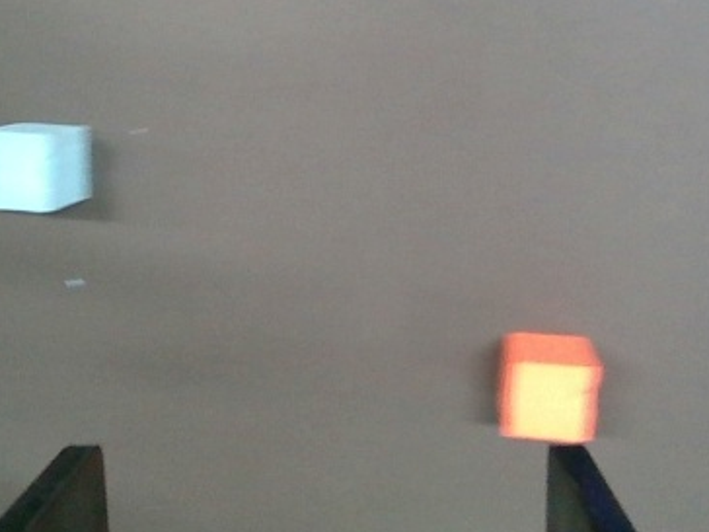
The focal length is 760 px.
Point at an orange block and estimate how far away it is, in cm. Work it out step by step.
Position in the image: (554, 373)
Edges: (547, 440), (554, 335)
Apparent size = sqrt((554 - 547)^2 + (440 - 335)^2) = 105 px
Actual size ≈ 8.3 cm
Distance from the camera = focal length * actual size / apparent size = 760 * 8.3 / 105 = 60.1 cm
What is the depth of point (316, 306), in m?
0.65
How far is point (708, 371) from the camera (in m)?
0.62
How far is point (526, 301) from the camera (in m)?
0.63
